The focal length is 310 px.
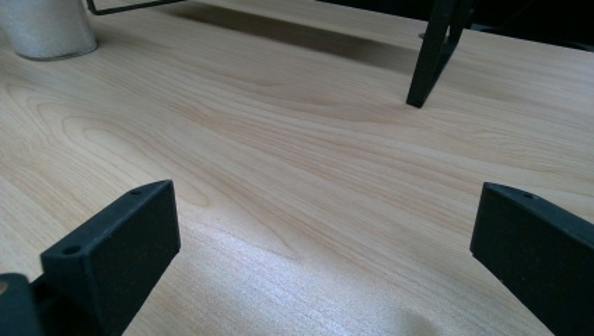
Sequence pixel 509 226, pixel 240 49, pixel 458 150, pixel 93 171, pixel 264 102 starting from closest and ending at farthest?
pixel 509 226 → pixel 93 171 → pixel 458 150 → pixel 264 102 → pixel 240 49

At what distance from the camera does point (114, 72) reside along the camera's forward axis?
328 mm

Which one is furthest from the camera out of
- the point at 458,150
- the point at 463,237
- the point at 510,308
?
the point at 458,150

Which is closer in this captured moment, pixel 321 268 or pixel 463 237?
pixel 321 268

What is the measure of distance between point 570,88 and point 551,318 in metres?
0.420

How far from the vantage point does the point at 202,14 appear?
0.540 metres

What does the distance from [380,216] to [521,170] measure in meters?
0.132

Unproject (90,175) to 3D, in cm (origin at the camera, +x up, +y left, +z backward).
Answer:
(-0.5, 13.5, -19.8)

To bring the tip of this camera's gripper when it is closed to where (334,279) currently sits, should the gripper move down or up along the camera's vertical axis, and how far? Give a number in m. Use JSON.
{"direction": "down", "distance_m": 0.048}

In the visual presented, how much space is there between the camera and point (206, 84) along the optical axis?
31.6cm

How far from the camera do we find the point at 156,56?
1.208 feet

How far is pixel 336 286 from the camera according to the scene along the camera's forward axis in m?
0.147

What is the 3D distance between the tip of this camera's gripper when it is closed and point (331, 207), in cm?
7.8

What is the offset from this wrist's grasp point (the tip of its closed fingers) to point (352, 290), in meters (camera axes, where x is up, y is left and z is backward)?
(-0.052, -0.018, -0.033)

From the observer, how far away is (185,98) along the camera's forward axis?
28.8 cm

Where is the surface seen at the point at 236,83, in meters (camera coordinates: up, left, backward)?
(0.089, 0.064, -0.322)

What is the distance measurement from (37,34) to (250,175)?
0.312m

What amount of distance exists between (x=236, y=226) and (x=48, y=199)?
0.375 ft

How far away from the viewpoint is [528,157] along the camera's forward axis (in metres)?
0.243

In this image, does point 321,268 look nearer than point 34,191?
Yes

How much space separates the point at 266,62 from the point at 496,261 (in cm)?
34.1

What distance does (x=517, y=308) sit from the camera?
0.143 m

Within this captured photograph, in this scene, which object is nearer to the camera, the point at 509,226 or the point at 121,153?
the point at 509,226

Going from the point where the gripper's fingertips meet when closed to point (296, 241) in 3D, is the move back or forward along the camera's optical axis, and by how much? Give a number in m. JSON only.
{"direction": "forward", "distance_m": 0.054}

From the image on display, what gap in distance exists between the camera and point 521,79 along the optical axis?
14.97 inches

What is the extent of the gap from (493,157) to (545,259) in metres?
0.196

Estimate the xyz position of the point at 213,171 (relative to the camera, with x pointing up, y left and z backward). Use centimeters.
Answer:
(-0.3, 5.7, -20.8)
